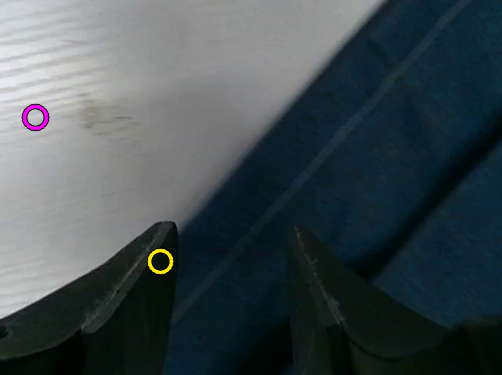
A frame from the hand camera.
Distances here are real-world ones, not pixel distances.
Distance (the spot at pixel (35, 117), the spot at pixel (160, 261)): 7.5 cm.
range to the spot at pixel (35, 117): 16.8 cm.
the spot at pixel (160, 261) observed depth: 12.5 cm.
